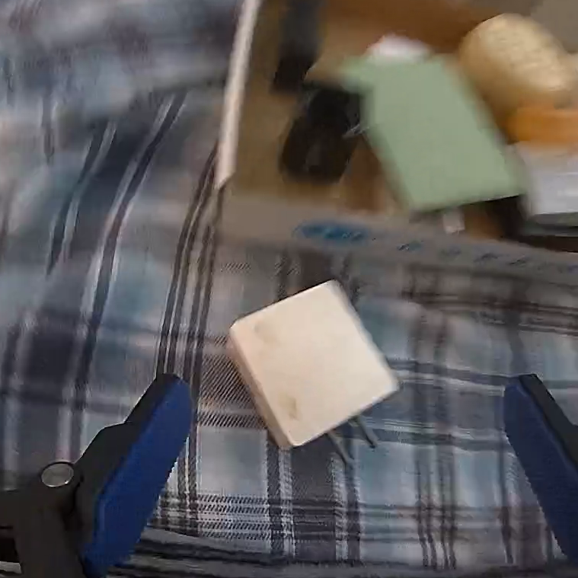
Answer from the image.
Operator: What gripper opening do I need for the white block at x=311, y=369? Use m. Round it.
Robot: 0.05 meters
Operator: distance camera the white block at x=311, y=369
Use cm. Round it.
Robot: 16 centimeters
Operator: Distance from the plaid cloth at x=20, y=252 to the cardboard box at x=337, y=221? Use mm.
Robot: 125 millimeters
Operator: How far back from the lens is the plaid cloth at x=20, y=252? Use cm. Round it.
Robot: 15 centimeters
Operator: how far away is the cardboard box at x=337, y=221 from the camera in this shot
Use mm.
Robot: 175 millimeters
